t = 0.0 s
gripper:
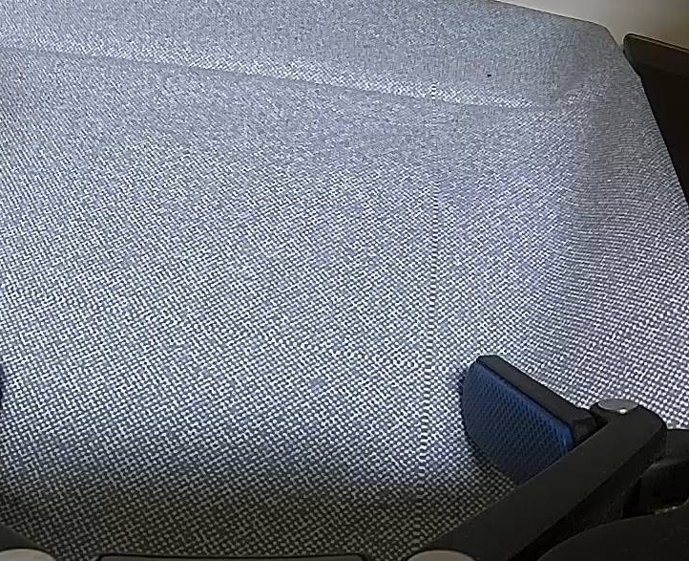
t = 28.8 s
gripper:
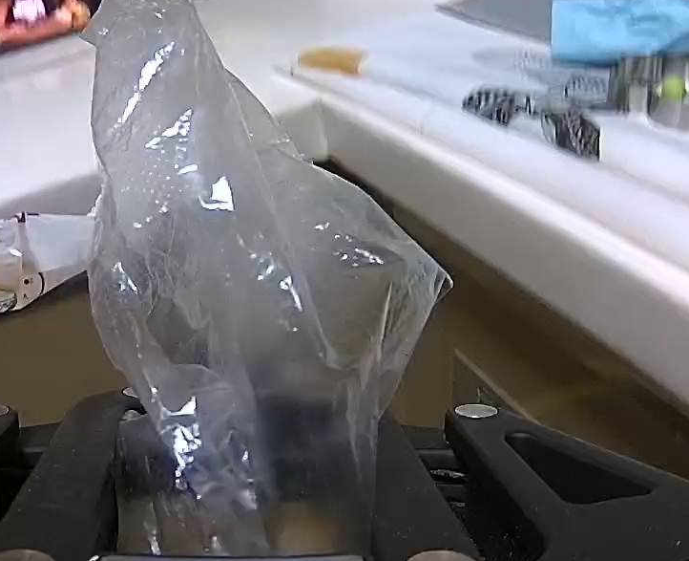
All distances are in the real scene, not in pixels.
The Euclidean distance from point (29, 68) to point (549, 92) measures 46.9 cm.
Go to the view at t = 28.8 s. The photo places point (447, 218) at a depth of 32.7 cm.
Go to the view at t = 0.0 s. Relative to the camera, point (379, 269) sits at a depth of 17.8 cm.
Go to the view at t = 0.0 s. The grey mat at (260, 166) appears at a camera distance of 20.3 cm.
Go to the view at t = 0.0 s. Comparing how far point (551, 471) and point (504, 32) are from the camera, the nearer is point (551, 471).
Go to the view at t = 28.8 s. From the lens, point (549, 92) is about 33.4 cm away.
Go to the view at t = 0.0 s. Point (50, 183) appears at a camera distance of 18.8 cm.
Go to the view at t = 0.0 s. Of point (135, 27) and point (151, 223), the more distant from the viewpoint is point (135, 27).
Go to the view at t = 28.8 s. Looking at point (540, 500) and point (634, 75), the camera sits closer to point (540, 500).
